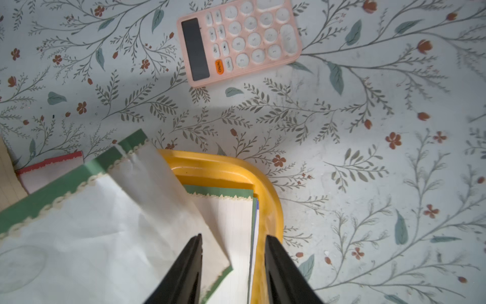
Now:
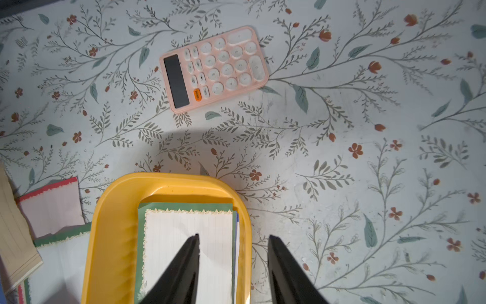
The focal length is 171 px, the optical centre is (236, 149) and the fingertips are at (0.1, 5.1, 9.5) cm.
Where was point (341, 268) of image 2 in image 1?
[366, 264]
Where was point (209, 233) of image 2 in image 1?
[226, 219]
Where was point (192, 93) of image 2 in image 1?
[213, 64]
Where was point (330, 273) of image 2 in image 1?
[353, 269]
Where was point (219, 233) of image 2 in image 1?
[238, 221]
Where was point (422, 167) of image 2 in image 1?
[467, 163]
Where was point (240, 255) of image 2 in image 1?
[259, 244]
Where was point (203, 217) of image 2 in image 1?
[221, 203]
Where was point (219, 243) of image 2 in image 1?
[237, 230]
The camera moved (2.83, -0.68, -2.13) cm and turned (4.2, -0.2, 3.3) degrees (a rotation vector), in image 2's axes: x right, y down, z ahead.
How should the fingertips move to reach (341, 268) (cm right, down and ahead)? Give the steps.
Same point in image 1: (366, 264)
Lens distortion: small
Without the rotation = (366, 264) rotated by (-4.2, 0.2, -3.3) degrees = (381, 275)
Shift in x = 381 - 341 = 40 px
Pixels from centre = 381 - 236 = 145 px
Depth = (focal length · move right - pixels from centre · move ahead) / shift = (171 · 2.83 - 145 · (-2.13)) / 40 = (483.93 - (-308.85)) / 40 = 792.78 / 40 = 19.8 cm
Right of the camera ≈ 12.3 cm
Down from the camera ≈ 12.9 cm
From the fingertips = (right, down, depth) - fingertips = (12.3, 12.9, 19.8) - (0.1, 5.1, 9.5) = (12.2, 7.8, 10.3) cm
Between the fingers? no
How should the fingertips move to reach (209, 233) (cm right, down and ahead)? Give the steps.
Same point in image 1: (226, 219)
Lens distortion: small
Without the rotation = (226, 219) rotated by (-4.2, 0.2, -3.3) degrees = (231, 235)
Shift in x = 231 - 209 = 22 px
Pixels from centre = 231 - 236 = -5 px
Depth = (focal length · move right - pixels from centre · move ahead) / shift = (171 · 2.83 - (-5) · (-2.13)) / 22 = (483.93 - 10.65) / 22 = 473.28 / 22 = 21.5 cm
Right of the camera ≈ -3.4 cm
Down from the camera ≈ 9.8 cm
From the fingertips = (right, down, depth) - fingertips = (-3.4, 9.8, 21.5) - (0.1, 5.1, 9.5) = (-3.5, 4.7, 12.0) cm
Between the fingers? no
